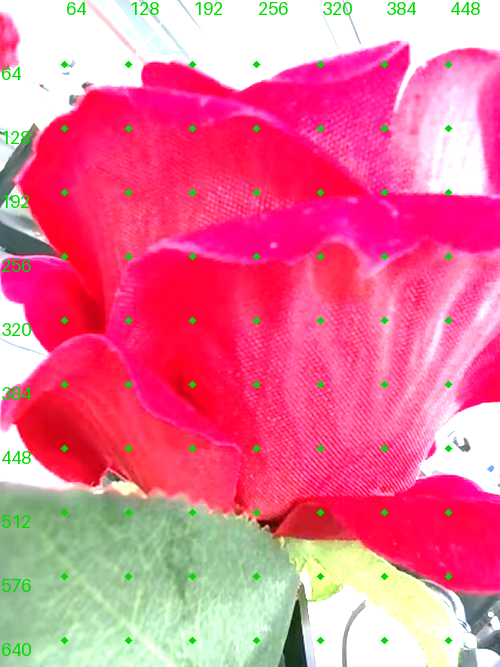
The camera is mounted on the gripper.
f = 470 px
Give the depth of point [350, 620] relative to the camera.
769 mm
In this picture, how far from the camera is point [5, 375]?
2072 mm
